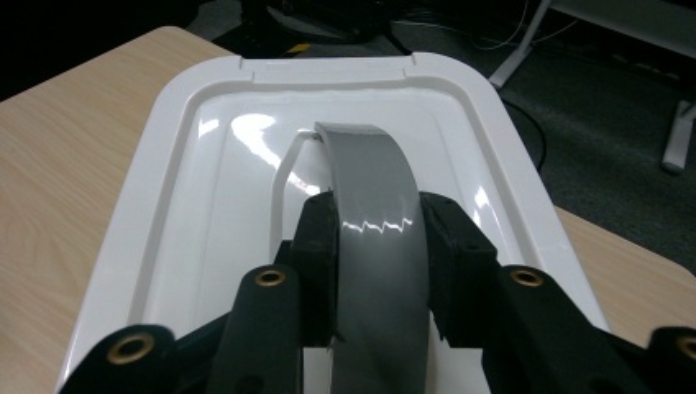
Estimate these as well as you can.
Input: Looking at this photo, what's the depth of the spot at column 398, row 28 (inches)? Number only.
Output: 69.5
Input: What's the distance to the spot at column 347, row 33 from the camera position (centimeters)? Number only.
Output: 167.6
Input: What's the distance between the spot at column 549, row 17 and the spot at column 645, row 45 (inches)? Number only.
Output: 18.5
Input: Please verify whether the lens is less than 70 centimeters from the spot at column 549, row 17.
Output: Nope
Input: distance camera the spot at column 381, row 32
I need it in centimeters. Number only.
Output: 172.4
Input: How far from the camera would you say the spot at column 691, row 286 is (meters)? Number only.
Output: 0.363
